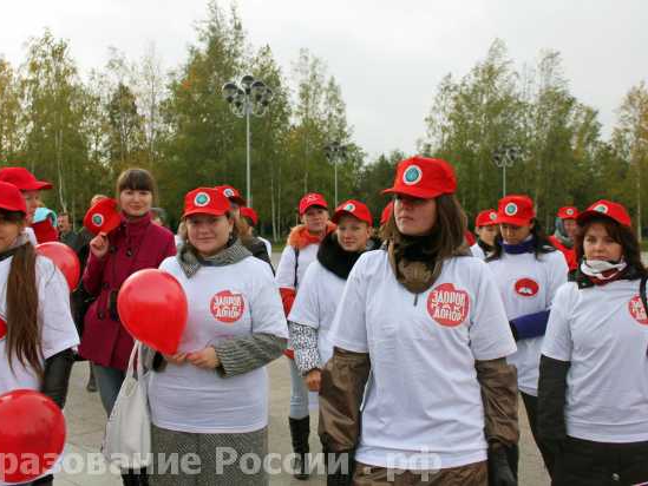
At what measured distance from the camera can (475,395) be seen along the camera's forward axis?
2.36m

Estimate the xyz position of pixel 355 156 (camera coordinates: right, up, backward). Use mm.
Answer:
(2518, 6873, -50135)

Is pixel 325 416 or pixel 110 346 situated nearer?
pixel 325 416

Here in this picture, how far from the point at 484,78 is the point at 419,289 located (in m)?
46.2

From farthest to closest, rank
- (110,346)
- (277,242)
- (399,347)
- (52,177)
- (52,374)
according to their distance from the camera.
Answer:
1. (277,242)
2. (52,177)
3. (110,346)
4. (52,374)
5. (399,347)

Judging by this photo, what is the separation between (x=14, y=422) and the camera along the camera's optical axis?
2.44 meters

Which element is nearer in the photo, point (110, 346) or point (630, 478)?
point (630, 478)

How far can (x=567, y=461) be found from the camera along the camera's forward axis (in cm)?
327

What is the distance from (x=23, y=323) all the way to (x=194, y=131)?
3523cm

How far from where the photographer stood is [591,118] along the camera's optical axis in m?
49.9

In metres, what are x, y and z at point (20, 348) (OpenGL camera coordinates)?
(-1.30, -0.45, -2.68)

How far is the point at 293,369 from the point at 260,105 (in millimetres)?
25035

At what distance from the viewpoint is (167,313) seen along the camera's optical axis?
2799 millimetres

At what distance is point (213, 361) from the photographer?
114 inches

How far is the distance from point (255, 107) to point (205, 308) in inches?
1022

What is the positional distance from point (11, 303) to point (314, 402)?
2.76 m

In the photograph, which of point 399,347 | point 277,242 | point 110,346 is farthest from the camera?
point 277,242

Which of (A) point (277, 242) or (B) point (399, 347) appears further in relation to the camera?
(A) point (277, 242)

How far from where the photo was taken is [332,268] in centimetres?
427

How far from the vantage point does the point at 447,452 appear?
2261 mm

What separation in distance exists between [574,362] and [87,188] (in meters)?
38.2

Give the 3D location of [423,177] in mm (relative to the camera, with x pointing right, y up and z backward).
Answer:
(372, 246, -2384)

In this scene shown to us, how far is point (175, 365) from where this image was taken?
300cm
